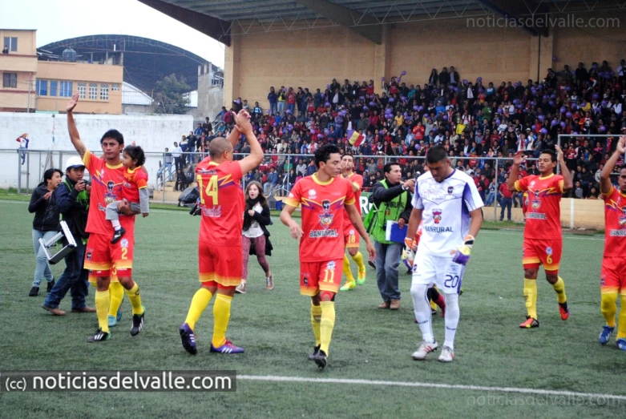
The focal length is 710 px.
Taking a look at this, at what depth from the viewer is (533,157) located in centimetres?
2428

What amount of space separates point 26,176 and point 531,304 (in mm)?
29534

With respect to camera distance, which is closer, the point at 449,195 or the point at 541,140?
the point at 449,195

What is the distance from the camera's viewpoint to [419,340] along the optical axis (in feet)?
24.7

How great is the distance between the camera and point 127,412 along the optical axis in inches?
198

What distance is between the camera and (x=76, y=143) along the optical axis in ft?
23.7

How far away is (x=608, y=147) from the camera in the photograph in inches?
835

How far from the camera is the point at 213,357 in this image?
6582 millimetres

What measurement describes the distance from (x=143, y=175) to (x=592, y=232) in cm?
1699

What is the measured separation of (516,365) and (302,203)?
8.16ft

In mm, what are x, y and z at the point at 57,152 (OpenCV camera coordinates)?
(-12170, -2709, 33781)

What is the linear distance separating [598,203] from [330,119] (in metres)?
14.8

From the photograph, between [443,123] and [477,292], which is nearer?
[477,292]

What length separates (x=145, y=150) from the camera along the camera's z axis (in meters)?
43.0

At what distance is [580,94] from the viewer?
2744 centimetres

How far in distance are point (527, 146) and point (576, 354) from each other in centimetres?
1961

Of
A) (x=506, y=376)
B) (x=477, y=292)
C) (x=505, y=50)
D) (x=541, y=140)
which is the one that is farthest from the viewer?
(x=505, y=50)

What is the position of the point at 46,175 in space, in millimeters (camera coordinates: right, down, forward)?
(-3805, -493, 10148)

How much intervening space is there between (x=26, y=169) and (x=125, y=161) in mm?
28482

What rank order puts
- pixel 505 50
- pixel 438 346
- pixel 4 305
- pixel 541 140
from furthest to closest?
pixel 505 50 → pixel 541 140 → pixel 4 305 → pixel 438 346

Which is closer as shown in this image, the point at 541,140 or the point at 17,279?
the point at 17,279

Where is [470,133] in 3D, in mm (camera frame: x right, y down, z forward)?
(6187, -2999, 27953)

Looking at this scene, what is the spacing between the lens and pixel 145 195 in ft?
24.2
